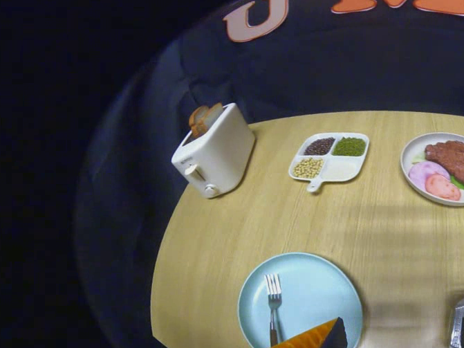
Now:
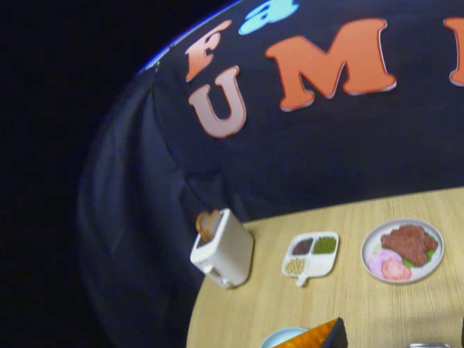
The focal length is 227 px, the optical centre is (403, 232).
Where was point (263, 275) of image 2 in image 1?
[261, 178]
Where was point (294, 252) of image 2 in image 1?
[307, 151]
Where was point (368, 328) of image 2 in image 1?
[402, 258]
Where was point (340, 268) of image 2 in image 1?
[369, 175]
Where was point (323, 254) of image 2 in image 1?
[348, 156]
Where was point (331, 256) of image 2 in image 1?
[358, 159]
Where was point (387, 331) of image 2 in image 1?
[428, 259]
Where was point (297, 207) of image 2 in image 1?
[315, 111]
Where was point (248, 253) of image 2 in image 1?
[246, 153]
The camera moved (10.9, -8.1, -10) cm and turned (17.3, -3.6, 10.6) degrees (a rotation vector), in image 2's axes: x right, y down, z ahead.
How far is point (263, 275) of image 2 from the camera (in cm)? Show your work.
Match in image 1: (261, 178)
Lens distortion: too large to triangulate
Depth by eye ~ 54.8 cm
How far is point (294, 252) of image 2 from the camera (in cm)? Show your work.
Match in image 1: (307, 151)
Lens distortion: too large to triangulate
Depth by eye ~ 58.8 cm
